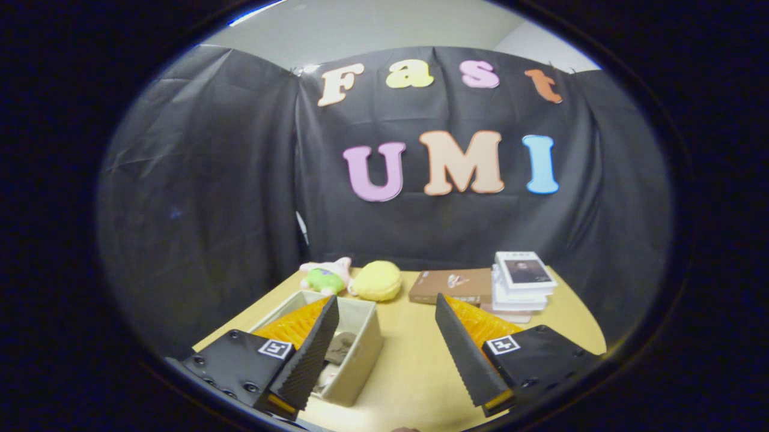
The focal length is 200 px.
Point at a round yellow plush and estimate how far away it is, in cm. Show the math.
Location: (377, 278)
Edges: (354, 280), (401, 280)
Size in the image = 401 - 354 = 47 px
True size ≈ 14.9 cm
Distance from the camera = focal length * true size / size in the image = 200 * 14.9 / 47 = 63.4 cm
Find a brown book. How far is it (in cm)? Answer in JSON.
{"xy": [463, 284], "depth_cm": 56.9}
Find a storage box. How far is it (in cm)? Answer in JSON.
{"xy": [358, 320], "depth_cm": 39.4}
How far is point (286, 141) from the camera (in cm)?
85.6
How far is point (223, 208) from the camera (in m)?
0.55
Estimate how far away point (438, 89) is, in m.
0.71
